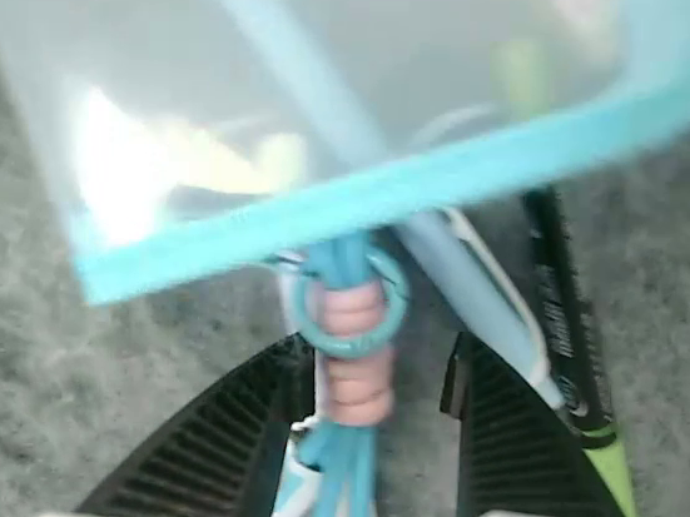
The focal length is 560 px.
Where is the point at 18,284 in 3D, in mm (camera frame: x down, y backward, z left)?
(6, -141, 80)

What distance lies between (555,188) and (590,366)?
0.145 feet

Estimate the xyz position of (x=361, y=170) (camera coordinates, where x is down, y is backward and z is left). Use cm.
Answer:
(-2.1, -13.2, -0.4)

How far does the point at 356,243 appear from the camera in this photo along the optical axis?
11.7 centimetres

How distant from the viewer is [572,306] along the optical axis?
0.135 meters

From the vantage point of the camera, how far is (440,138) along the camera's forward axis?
0.433 ft

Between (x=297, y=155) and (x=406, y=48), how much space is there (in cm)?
3.5

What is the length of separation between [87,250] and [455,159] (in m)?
0.093

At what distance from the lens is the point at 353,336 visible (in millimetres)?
122

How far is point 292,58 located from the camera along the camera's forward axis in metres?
0.127

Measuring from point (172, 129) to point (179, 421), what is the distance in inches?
2.60

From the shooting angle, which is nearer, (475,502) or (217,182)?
(475,502)

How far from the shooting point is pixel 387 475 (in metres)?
0.154

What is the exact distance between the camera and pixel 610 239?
0.139 meters

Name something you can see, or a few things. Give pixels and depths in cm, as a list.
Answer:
- light blue pen (481,292): 13.3 cm
- black-and-green pen (571,351): 13.7 cm

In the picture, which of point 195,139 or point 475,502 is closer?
point 475,502

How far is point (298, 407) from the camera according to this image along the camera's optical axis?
0.397ft
